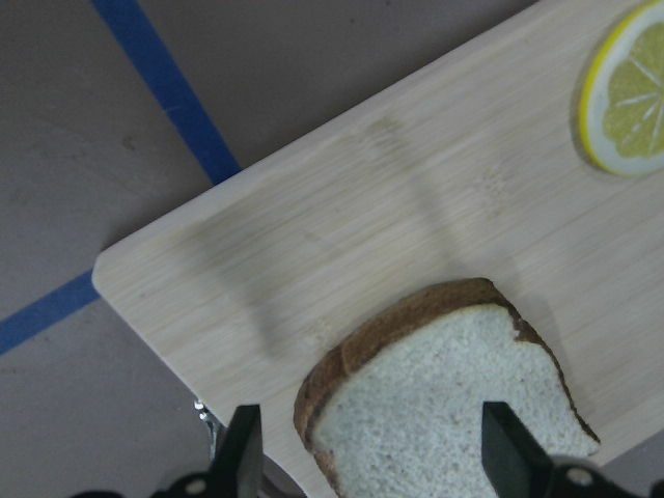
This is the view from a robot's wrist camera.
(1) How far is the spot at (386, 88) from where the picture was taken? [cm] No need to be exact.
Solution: About 15 centimetres.
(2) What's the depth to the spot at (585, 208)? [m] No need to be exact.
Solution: About 0.18 metres.
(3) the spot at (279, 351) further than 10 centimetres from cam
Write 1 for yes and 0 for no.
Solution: 1
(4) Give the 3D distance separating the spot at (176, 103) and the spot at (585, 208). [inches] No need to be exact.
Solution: About 6 inches.
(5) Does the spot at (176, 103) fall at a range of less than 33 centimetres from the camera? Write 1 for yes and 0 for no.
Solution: 1
